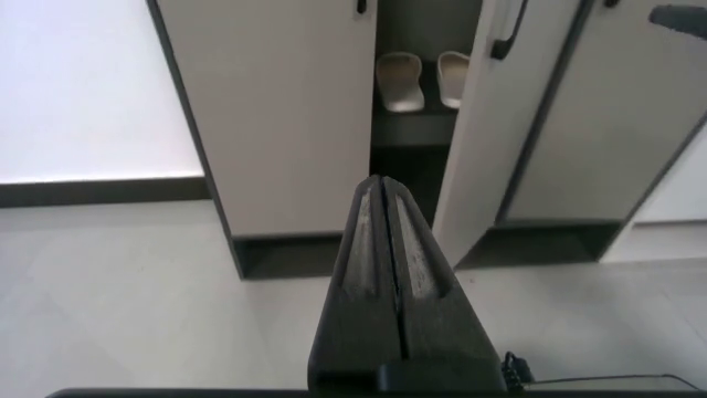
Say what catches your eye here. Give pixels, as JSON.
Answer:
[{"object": "dark shelf", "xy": [411, 126]}]

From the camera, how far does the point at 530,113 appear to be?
39.9 cm
